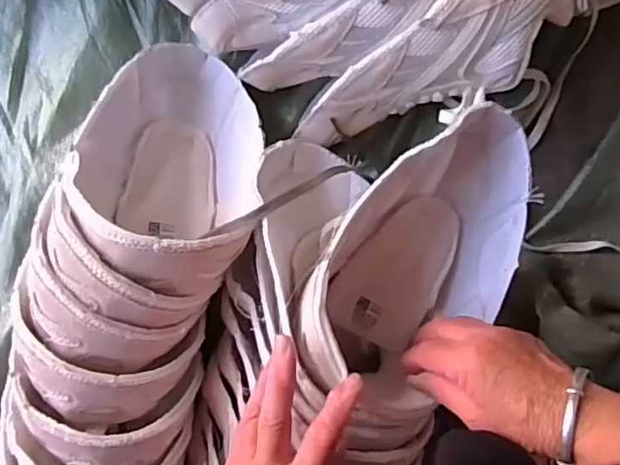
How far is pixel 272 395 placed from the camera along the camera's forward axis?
35.7 cm

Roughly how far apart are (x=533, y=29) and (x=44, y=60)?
447 millimetres

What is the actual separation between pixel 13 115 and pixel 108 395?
0.322m

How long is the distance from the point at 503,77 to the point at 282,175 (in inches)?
7.23

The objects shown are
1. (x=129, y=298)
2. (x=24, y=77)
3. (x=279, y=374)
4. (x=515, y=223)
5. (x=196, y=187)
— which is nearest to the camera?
(x=279, y=374)

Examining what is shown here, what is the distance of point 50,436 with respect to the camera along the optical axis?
0.424 meters

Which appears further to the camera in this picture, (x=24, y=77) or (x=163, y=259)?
(x=24, y=77)

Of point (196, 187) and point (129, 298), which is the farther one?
point (196, 187)

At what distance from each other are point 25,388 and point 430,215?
1.137 feet

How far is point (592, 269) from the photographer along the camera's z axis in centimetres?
55.0

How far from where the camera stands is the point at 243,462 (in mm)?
369

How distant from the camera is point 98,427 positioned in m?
0.451

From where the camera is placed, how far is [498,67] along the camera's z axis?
44.0cm

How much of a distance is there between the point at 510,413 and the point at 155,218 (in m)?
0.311

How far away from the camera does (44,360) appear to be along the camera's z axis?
401 mm

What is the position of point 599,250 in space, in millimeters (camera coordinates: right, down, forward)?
(271, 19, 552)

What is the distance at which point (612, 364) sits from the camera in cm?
51.9

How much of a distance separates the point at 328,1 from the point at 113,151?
8.05 inches

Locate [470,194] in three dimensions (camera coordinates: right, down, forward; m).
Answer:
(0.122, -0.028, 0.446)

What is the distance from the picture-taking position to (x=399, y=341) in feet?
1.532

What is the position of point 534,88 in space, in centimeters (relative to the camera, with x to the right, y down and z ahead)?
(19.6, -12.5, 52.0)

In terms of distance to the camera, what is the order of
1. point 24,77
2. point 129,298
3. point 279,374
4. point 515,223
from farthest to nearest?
point 24,77 > point 515,223 > point 129,298 > point 279,374

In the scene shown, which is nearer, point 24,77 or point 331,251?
point 331,251
